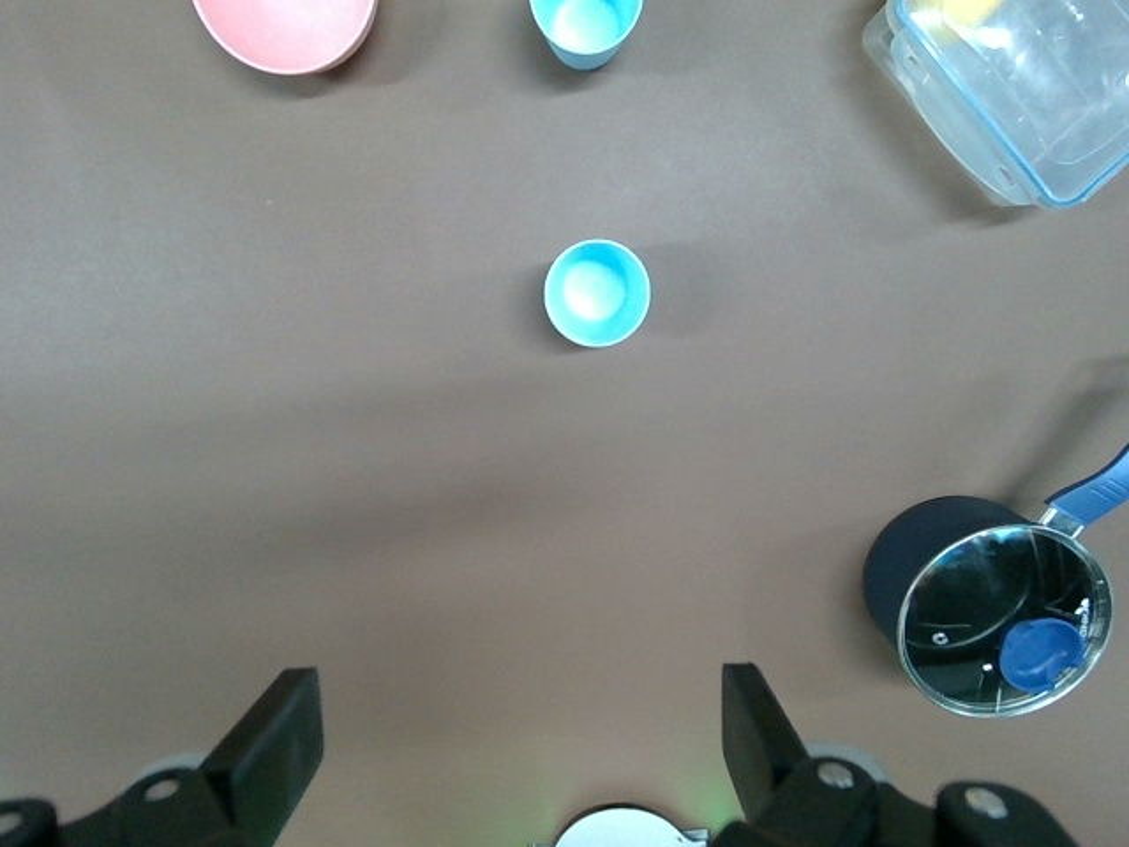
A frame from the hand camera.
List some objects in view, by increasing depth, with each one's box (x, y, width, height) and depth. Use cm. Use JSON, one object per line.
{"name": "clear plastic container", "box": [864, 0, 265, 208], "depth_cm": 49.2}
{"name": "light blue cup", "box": [545, 240, 106, 108], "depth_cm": 54.1}

